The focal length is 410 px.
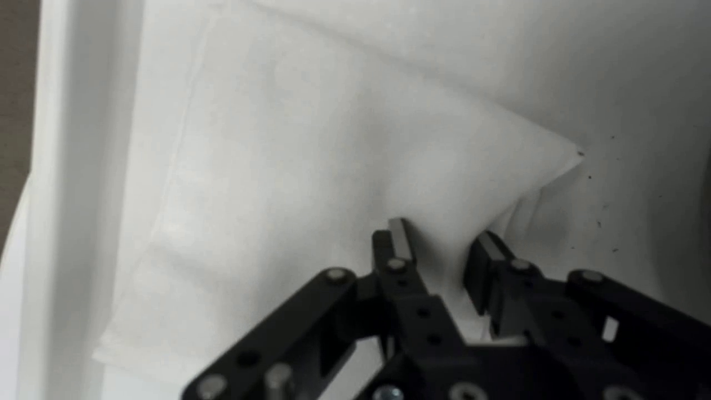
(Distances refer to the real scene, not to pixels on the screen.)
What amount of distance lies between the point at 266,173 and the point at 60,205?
3.46 inches

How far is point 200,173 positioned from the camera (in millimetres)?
169

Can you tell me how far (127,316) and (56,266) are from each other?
0.038 m

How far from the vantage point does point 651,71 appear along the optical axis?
0.570 ft

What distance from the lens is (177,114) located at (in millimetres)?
184

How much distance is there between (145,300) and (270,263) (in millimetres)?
55

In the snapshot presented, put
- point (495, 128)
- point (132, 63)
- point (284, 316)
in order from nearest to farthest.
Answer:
point (284, 316) → point (495, 128) → point (132, 63)

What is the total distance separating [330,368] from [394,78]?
0.107 metres

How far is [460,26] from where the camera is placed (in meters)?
0.174

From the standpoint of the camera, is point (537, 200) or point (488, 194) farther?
point (537, 200)

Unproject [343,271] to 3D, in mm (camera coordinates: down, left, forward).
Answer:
(21, 4, 122)

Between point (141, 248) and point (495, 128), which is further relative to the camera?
point (141, 248)

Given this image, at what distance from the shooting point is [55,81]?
15.7 cm

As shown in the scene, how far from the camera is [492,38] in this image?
174 millimetres

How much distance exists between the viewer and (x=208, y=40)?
159mm

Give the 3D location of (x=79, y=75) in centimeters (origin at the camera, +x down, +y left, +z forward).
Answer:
(-5.0, 11.0, 16.3)

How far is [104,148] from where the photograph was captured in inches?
7.17

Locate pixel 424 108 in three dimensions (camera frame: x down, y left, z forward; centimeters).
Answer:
(-3.6, -2.7, 16.0)

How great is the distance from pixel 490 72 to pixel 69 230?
0.195 metres

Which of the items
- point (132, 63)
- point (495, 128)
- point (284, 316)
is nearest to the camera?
point (284, 316)

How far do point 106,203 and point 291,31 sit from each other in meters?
0.117

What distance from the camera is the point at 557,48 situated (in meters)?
0.174
